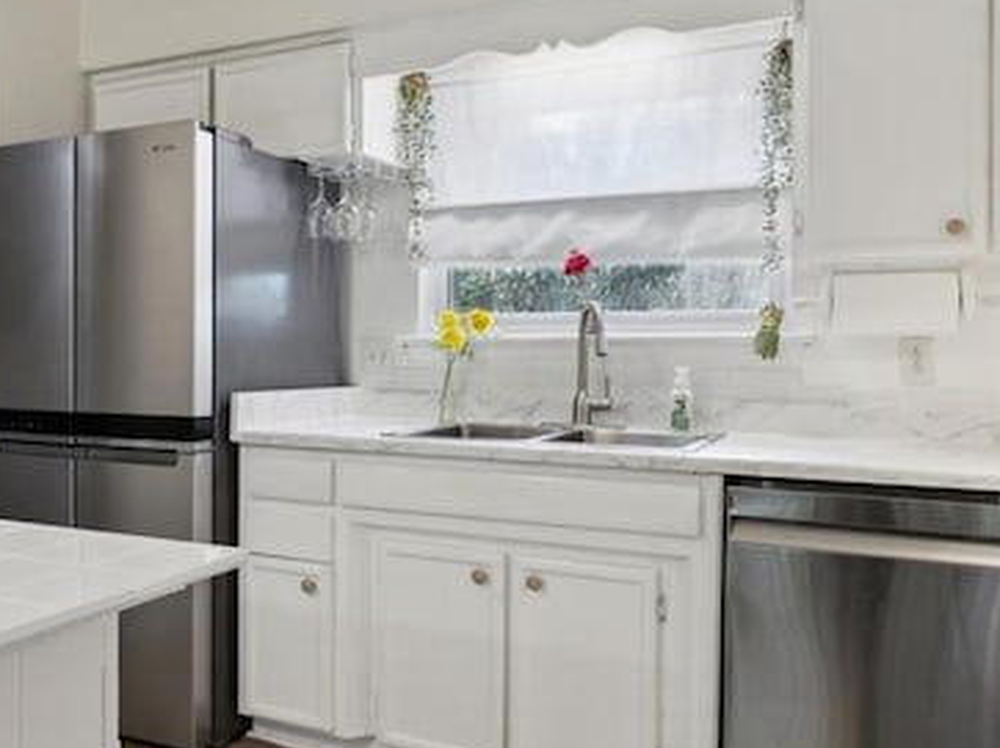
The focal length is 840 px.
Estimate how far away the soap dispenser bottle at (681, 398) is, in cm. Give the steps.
Opposite edges: (681, 366), (681, 431)
Actual size ≈ 18.5 cm
Size in pixels = 431 − 366 = 65 px
Distance = focal length × actual size ÷ size in pixels = 840 × 18.5 ÷ 65 = 239.1 cm
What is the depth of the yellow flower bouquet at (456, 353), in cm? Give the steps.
Opposite edges: (485, 308), (438, 423)
Actual size ≈ 38.7 cm
Size in pixels = √((485 − 438)² + (423 − 308)²) = 124 px
Distance = focal length × actual size ÷ size in pixels = 840 × 38.7 ÷ 124 = 262.2 cm
